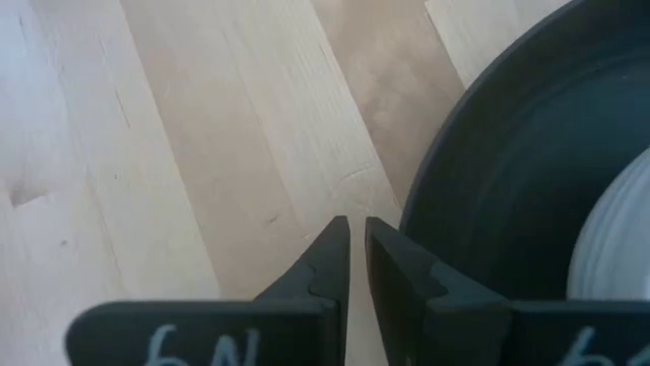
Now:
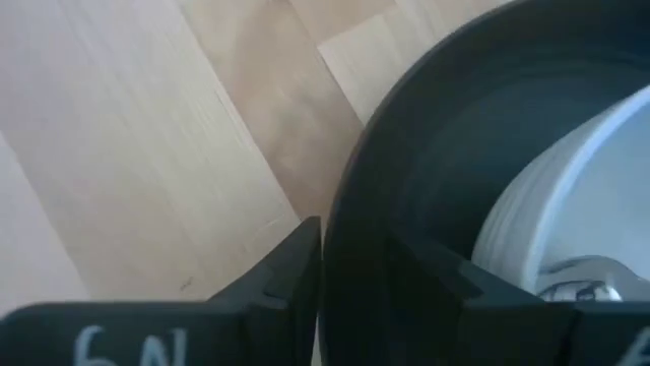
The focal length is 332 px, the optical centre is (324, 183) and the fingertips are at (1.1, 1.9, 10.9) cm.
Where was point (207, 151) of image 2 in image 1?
[307, 100]
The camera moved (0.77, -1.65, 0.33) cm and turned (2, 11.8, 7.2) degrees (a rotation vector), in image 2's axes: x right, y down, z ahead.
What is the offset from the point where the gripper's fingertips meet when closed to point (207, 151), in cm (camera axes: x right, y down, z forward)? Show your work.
Same point in image 1: (307, 100)
Lens distortion: small
Corrected for the turn = (307, 100) rotated by (-2, -11.8, -7.2) degrees = (227, 117)
Disparity in y = 117 - 151 = -34 px
Pixels from centre = 117 - 183 = -66 px
Depth = (focal length * move down - pixels from centre * move ahead) / disparity = (332 * (-1.65) - (-66) * 0.33) / (-34) = (-547.8 - (-21.78)) / (-34) = -526.02 / (-34) = 15.5 cm
Right of the camera = (x - centre x) * depth / focal length = (207 - 324) * 15.5 / 332 = -5.5 cm
Down from the camera = (y - centre y) * depth / focal length = (151 - 183) * 15.5 / 332 = -1.5 cm
Offset = (right, down, depth) - fingertips = (-5.5, -1.5, 15.5) - (1.1, 1.9, 10.9) = (-6.6, -3.4, 4.6) cm
Between the fingers? no
